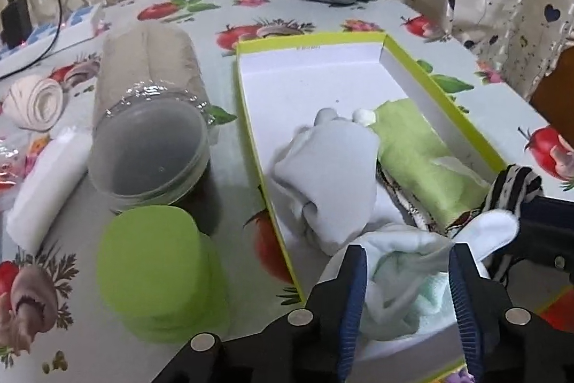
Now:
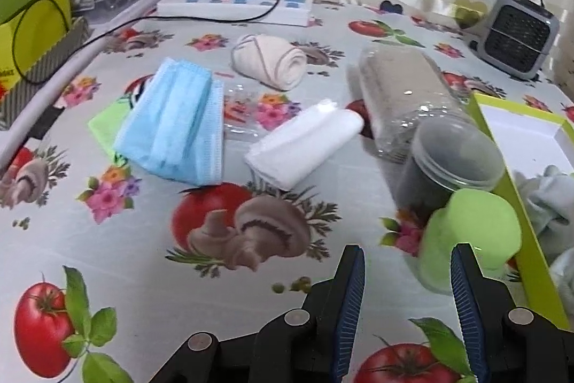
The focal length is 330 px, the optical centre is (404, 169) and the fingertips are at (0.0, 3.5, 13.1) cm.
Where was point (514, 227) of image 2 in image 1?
[183, 258]
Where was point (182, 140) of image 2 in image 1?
out of view
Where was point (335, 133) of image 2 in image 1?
[64, 167]
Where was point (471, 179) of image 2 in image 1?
[144, 191]
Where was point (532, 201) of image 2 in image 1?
[275, 181]
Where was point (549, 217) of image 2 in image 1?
[300, 203]
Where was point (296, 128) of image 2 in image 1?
[36, 177]
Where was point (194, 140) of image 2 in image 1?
out of view
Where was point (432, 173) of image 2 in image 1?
[102, 197]
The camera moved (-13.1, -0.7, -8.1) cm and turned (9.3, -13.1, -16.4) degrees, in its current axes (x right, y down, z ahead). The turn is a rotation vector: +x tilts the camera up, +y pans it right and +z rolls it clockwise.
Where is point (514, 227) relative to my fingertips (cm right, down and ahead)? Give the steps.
In image 1: (183, 258)
Lens distortion: too large to triangulate
Depth by eye ≈ 19.2 cm
Right of the camera ≈ 6.7 cm
Down from the camera ≈ 3.5 cm
From the fingertips = (right, down, depth) - fingertips = (6.7, 3.5, 19.2) - (0.0, 3.5, 13.1) = (6.7, 0.0, 6.1) cm
If I closed now, would that point be between the fingertips? no
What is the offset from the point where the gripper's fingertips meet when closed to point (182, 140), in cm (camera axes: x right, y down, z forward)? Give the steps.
In image 1: out of view, so can't triangulate
Depth by eye ≈ 18.3 cm
Right of the camera ≈ -14.8 cm
Down from the camera ≈ -1.9 cm
From the fingertips = (right, down, depth) - fingertips = (-14.8, -1.9, 18.3) - (0.0, 3.5, 13.1) = (-14.8, -5.4, 5.2) cm
If I closed now, would that point be between the fingertips? no
